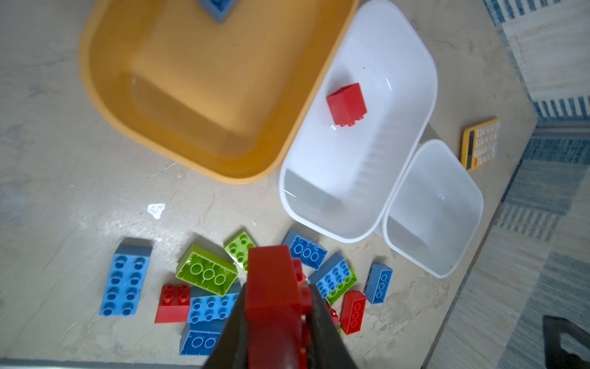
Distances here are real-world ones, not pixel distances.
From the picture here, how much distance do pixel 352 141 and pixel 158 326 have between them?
348 millimetres

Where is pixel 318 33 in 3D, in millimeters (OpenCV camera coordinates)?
(41, -156, 237)

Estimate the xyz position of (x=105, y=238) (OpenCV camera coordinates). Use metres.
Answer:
(-0.185, 0.058, 0.215)

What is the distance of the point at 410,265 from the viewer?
440 mm

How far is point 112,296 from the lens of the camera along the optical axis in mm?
209

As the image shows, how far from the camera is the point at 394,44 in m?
0.260

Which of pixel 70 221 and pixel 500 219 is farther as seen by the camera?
pixel 500 219

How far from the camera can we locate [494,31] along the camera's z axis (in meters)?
0.406

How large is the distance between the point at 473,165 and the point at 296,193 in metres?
0.414

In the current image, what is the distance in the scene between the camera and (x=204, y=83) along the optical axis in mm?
220

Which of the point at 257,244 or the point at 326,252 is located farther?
the point at 326,252

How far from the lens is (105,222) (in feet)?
0.696

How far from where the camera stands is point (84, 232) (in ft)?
0.678

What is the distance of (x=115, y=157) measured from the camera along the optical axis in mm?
205

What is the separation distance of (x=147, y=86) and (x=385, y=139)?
308 mm

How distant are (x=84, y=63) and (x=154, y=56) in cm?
7.4

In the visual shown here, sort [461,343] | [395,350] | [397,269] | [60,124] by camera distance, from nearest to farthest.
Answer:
[60,124]
[397,269]
[395,350]
[461,343]

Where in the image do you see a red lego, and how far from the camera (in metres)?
[268, 274], 0.080 metres
